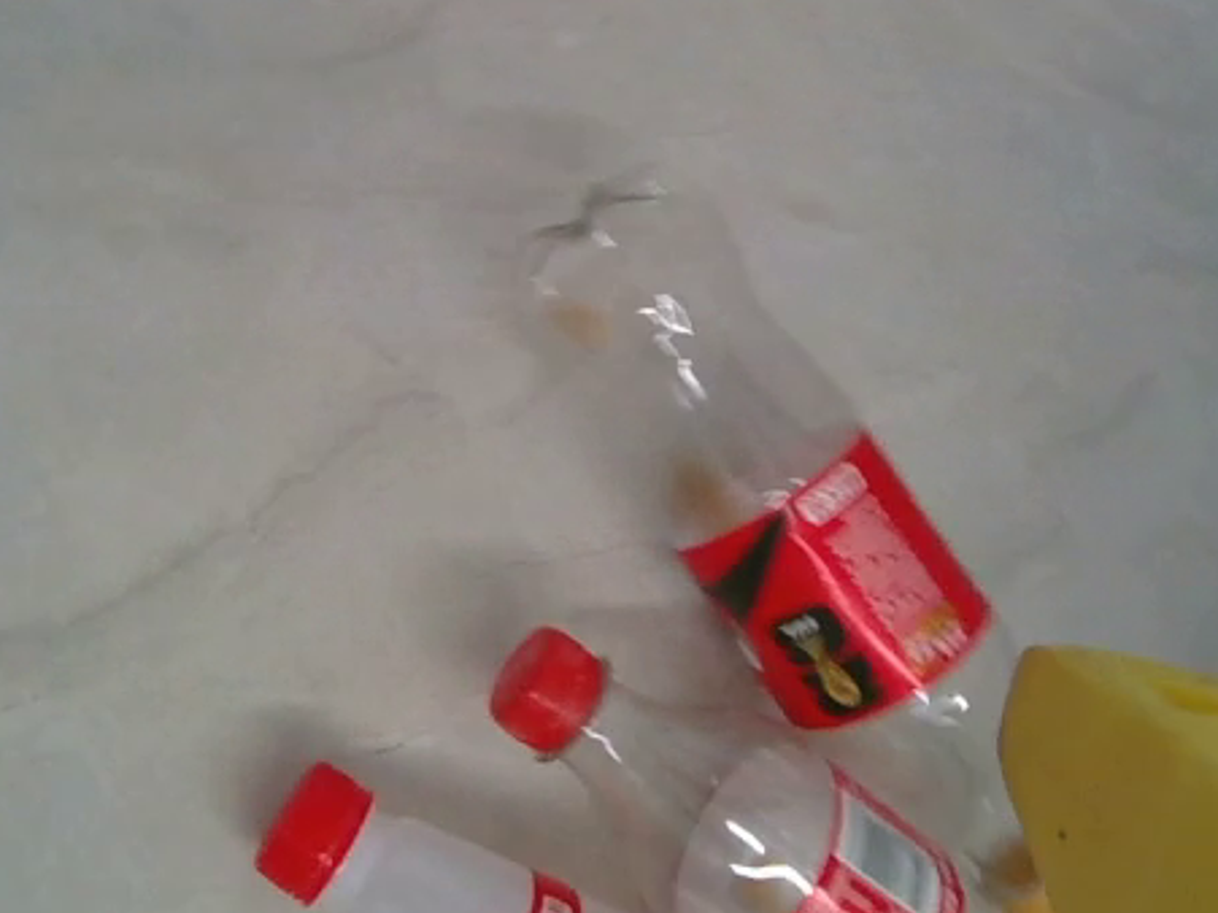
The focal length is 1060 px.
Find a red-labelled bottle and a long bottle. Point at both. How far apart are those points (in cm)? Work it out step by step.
Red-labelled bottle: at (749, 844), depth ≈ 27.0 cm
Long bottle: at (876, 644), depth ≈ 28.8 cm
Difference across the image ≈ 6.0 cm
Depth difference = 28.8 - 27.0 = 1.8 cm
Total distance = √(difference across the image² + depth difference²) = √(6.0² + 1.8²) = 6.3 cm
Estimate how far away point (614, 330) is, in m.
0.349
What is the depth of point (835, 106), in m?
0.450
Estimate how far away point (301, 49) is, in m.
0.363
